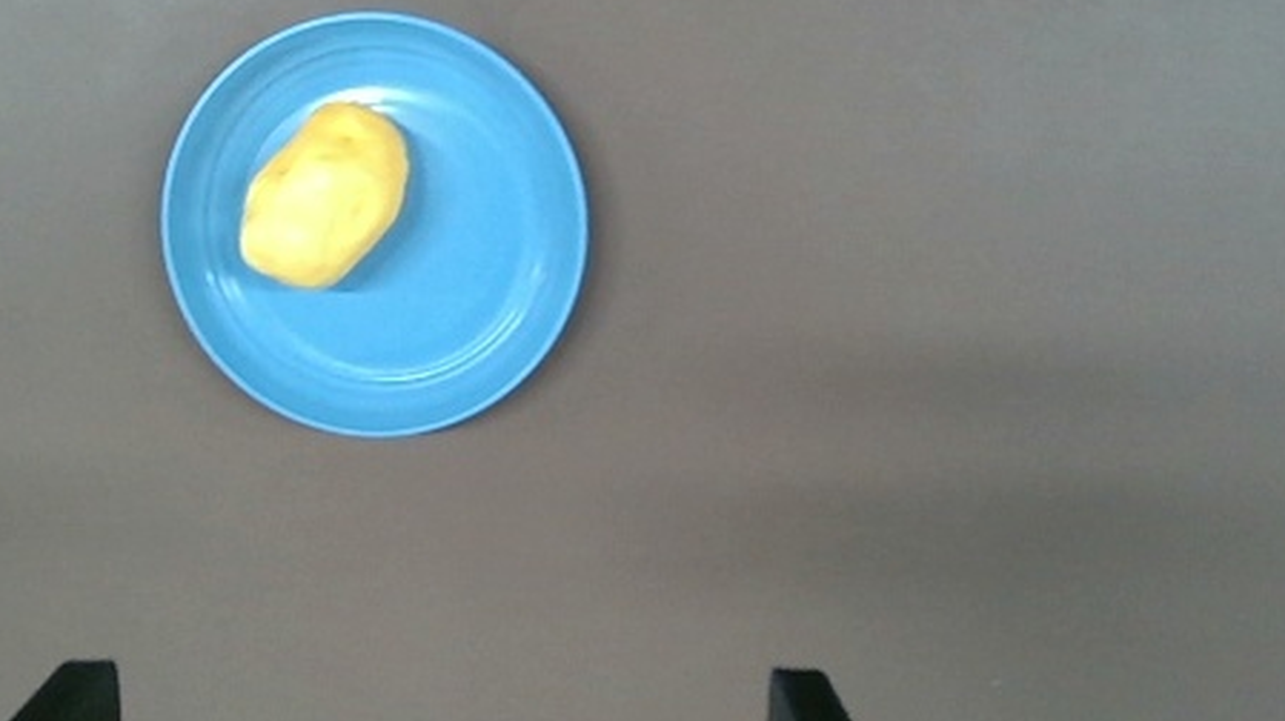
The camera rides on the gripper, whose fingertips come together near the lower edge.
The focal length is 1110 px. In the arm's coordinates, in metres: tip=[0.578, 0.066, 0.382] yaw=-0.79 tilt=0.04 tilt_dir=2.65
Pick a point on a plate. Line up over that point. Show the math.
Plate: at (447, 316)
Going straight down, the gripper lands at: (525, 318)
Error right in the image ≈ -0.038 m
Error up in the image ≈ 0.000 m
Image right, in the arm's axes = (cos(yaw), sin(yaw)) = (cos(-0.79), sin(-0.79)) = (0.704, -0.710)
Image up, in the arm's axes = (-sin(yaw), cos(yaw)) = (0.710, 0.704)
Move = error right × image right + error up × image up = -0.038 × (0.704, -0.710) + 0.000 × (0.710, 0.704) = (-0.027, 0.027) m
Goal = tip + move = (0.578, 0.066) + (-0.027, 0.027) = (0.551, 0.093) m
Length of the move = √((-0.027)² + 0.027²) = 0.038 m
Lined up before moving (within 0.02 m)? 0.038 ≥ 0.02, so no
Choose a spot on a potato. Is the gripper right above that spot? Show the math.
Potato: at (327, 193)
Going straight down, the gripper lands at: (525, 318)
Error right in the image ≈ -0.085 m
Error up in the image ≈ 0.062 m
Image right, in the arm's axes = (cos(yaw), sin(yaw)) = (cos(-0.79), sin(-0.79)) = (0.704, -0.710)
Image up, in the arm's axes = (-sin(yaw), cos(yaw)) = (0.710, 0.704)
Move = error right × image right + error up × image up = -0.085 × (0.704, -0.710) + 0.062 × (0.710, 0.704) = (-0.016, 0.104) m
Goal = tip + move = (0.578, 0.066) + (-0.016, 0.104) = (0.562, 0.170) m
Length of the move = √((-0.016)² + 0.104²) = 0.105 m
Lined up (within 0.02 m)? 0.105 ≥ 0.02, so no
